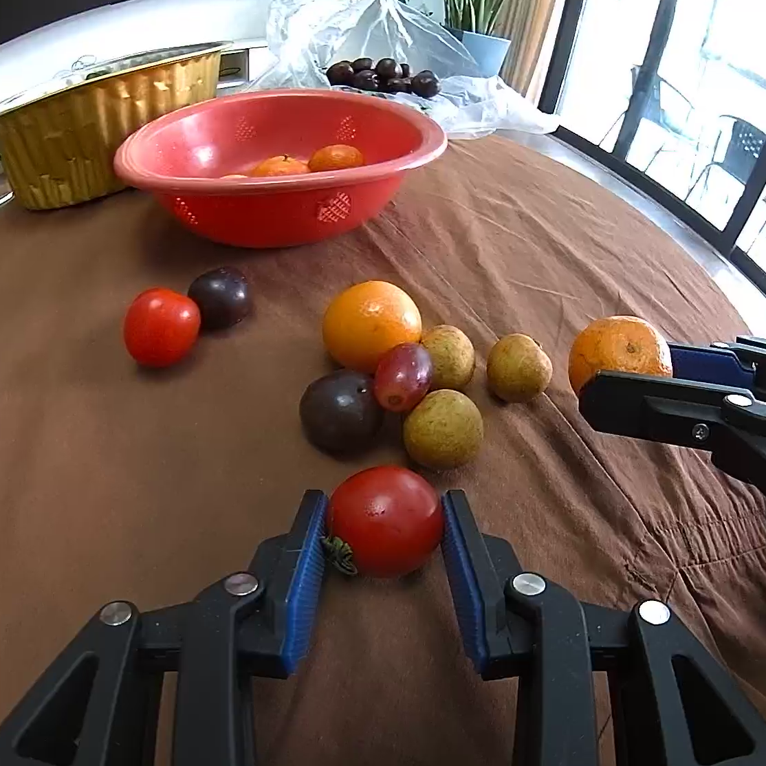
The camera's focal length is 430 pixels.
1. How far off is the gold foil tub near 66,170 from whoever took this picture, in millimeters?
around 215 mm
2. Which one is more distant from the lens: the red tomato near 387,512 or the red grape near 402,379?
the red grape
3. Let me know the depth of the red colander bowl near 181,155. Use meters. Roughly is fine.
around 0.23 m
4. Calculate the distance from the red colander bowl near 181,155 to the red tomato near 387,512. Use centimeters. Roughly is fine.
around 27 cm
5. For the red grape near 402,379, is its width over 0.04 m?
no
